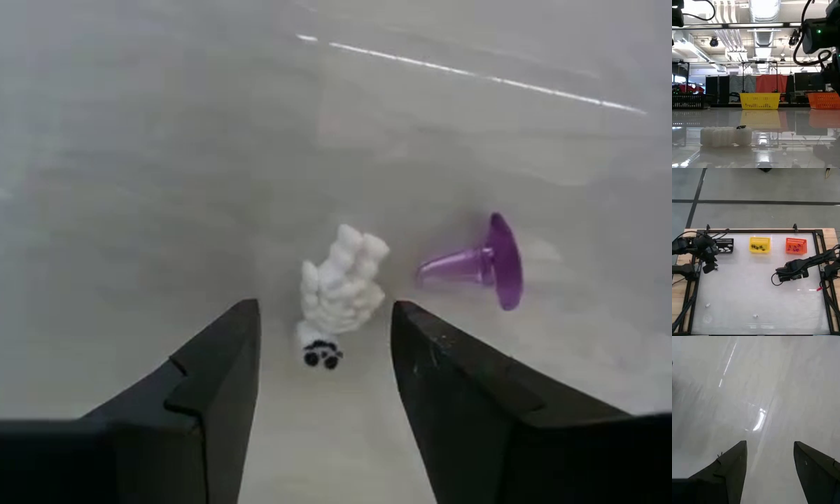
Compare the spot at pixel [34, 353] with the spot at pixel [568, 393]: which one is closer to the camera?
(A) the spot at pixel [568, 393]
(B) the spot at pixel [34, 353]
A
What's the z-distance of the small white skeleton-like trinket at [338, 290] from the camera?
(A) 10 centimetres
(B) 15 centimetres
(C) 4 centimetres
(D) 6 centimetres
A
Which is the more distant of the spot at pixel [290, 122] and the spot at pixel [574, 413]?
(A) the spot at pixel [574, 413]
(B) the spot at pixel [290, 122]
B
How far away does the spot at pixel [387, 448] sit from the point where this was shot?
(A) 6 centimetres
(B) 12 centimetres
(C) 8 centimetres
B
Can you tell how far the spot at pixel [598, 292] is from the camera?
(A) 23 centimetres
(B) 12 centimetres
B
